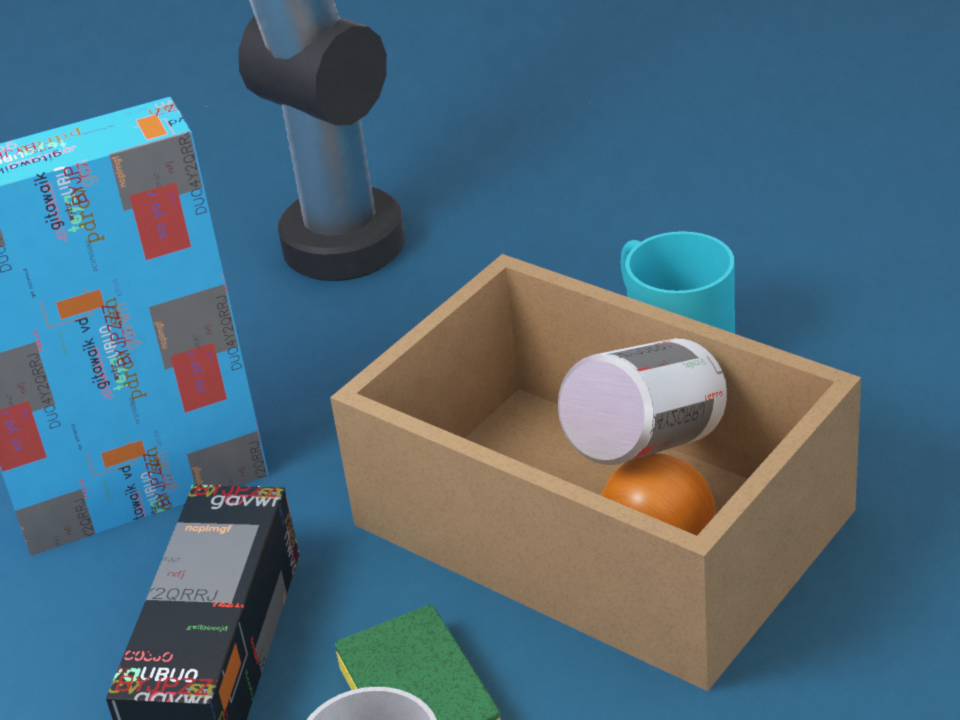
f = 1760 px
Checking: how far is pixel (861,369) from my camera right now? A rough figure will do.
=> 1.4 m.
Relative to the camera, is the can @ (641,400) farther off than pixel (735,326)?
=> Nope.
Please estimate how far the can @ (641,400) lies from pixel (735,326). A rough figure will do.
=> 0.3 m.
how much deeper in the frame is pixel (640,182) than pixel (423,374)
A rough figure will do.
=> 0.3 m.
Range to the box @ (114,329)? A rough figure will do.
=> 1.2 m.
